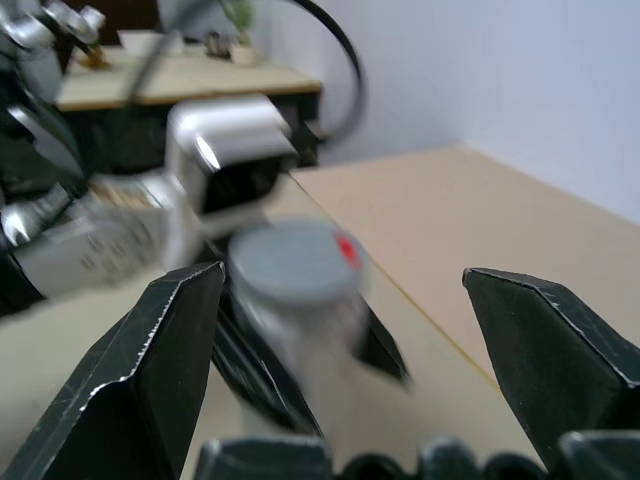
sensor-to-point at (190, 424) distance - 7.5 centimetres
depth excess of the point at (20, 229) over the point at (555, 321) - 14.3 centimetres
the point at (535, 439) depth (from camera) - 7.5 centimetres
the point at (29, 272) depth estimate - 21.6 centimetres
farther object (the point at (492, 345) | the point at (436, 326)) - the point at (436, 326)
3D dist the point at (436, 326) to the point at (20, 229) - 34.2 centimetres
